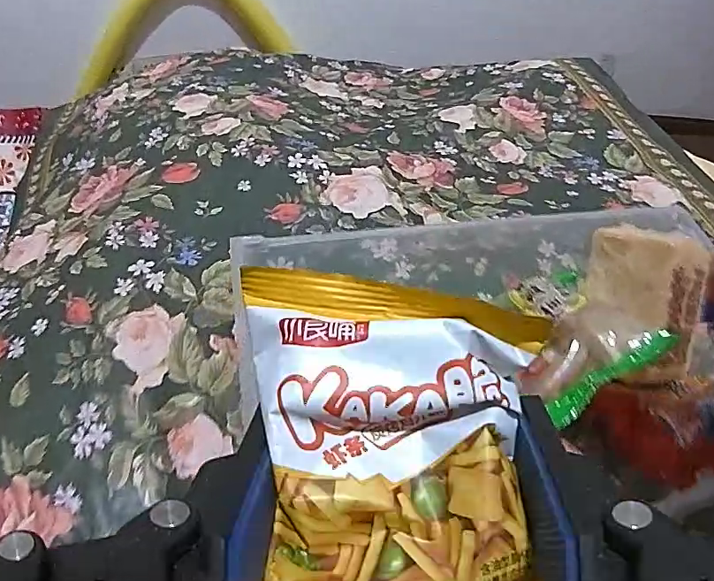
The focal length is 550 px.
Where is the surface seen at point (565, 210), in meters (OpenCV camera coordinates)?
(0.161, -0.061, 0.395)

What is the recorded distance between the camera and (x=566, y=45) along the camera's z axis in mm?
1463

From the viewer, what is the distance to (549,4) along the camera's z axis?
4.418 ft

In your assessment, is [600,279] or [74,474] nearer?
[74,474]

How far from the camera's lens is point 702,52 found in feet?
5.10

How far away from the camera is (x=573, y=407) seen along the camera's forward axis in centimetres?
21.0

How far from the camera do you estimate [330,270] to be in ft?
0.81

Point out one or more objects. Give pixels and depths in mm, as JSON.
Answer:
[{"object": "yellow chip bag", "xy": [395, 452], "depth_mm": 100}]

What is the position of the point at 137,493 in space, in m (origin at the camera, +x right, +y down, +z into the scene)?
(-0.105, 0.096, 0.230)

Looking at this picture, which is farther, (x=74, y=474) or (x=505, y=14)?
(x=505, y=14)

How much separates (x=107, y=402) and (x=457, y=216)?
263 millimetres

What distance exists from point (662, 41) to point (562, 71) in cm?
134.6

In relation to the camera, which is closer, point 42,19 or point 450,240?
point 450,240

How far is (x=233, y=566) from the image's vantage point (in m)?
0.07

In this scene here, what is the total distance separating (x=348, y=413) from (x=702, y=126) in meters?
2.32

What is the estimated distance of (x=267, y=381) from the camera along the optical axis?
4.05 inches

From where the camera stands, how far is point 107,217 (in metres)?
0.35

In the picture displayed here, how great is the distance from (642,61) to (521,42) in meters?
0.50
